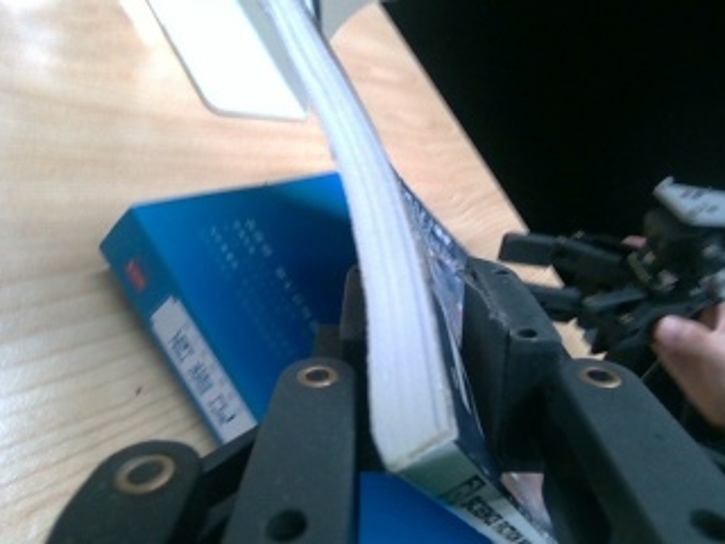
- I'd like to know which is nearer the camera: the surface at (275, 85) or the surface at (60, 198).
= surface at (60, 198)
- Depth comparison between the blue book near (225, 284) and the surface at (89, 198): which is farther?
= surface at (89, 198)
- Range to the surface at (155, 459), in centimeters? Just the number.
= 5.8
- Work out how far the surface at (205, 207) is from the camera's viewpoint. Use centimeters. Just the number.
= 19.6
